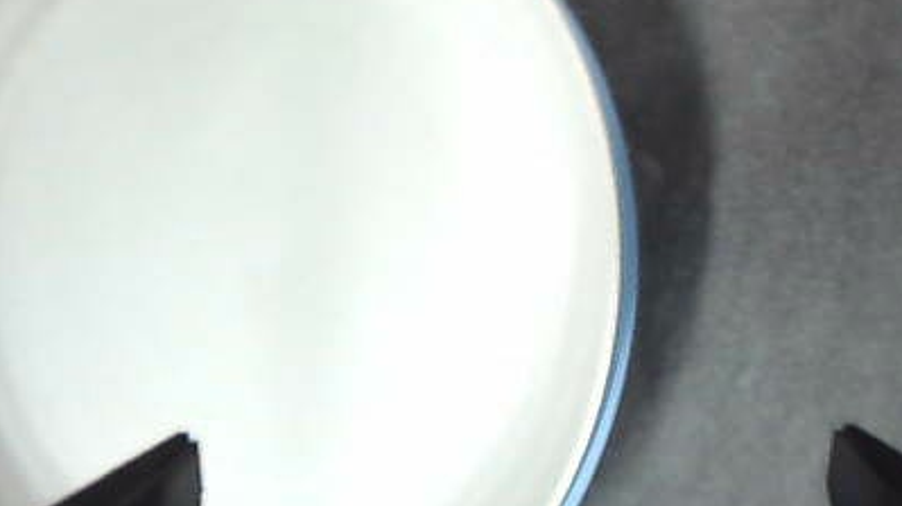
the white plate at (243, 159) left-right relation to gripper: Left.
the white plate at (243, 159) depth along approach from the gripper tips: 6.0 inches.
